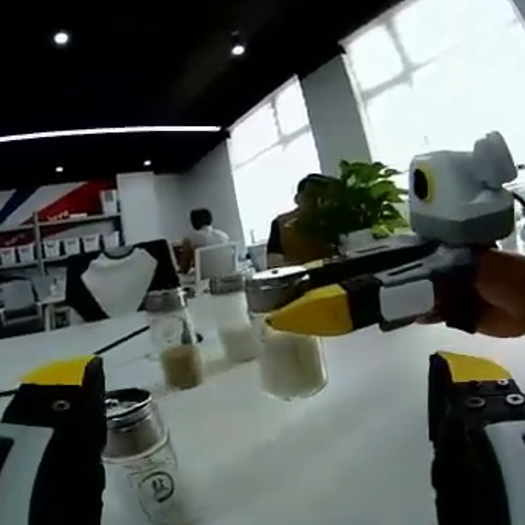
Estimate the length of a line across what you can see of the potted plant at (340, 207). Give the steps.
Physical size ≈ 35.5 cm
Edges: (300, 224), (397, 185)
Size in the image = sqrt((397 - 300)^2 + (224 - 185)^2) = 105 px
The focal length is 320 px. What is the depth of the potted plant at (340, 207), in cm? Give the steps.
Distance from the camera = focal length * physical size / size in the image = 320 * 35.5 / 105 = 108.2 cm
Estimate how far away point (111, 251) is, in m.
1.185
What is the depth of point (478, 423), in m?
0.058
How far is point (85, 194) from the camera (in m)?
4.660
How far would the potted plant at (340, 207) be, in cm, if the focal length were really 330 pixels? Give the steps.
Distance from the camera = focal length * physical size / size in the image = 330 * 35.5 / 105 = 111.6 cm
